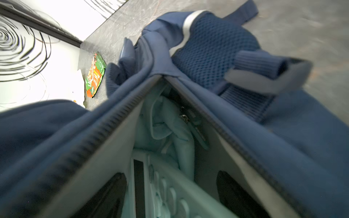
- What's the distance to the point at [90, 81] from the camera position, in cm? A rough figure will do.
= 48
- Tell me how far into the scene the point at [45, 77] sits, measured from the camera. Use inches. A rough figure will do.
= 22
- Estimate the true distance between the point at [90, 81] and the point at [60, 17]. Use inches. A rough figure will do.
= 13
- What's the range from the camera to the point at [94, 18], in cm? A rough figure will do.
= 51
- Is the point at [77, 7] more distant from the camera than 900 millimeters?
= No.
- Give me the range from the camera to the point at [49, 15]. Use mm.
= 526
